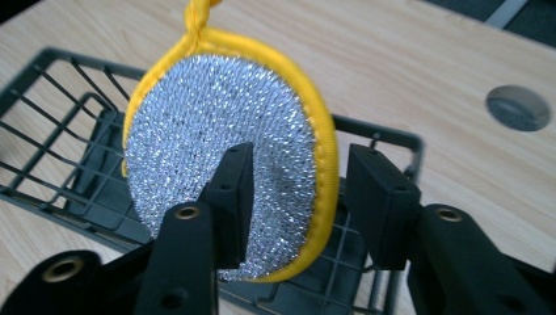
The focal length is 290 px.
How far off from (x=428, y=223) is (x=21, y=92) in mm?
224

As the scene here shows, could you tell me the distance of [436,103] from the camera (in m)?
0.25

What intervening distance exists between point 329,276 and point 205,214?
13.1 cm

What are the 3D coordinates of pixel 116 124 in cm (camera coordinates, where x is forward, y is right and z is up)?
(21.8, -12.4, 2.5)

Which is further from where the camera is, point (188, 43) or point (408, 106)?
point (408, 106)

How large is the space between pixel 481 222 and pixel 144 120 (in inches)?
9.03

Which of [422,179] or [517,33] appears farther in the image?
[517,33]

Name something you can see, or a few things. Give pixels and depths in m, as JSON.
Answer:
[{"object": "grey round cap", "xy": [518, 106], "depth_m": 0.250}]

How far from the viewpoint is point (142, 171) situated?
141 millimetres

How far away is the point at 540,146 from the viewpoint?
225mm

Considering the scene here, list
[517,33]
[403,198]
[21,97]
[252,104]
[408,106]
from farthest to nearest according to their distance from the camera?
[517,33]
[408,106]
[21,97]
[252,104]
[403,198]

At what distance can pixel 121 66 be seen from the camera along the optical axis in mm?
164

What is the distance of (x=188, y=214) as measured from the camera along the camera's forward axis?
0.07m

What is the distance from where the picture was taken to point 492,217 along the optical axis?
20.3cm

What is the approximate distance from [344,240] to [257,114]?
106 millimetres

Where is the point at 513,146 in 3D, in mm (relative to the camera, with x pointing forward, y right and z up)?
(227, 190, 9)

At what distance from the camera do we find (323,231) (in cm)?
12.1

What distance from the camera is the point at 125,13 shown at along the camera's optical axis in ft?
1.16
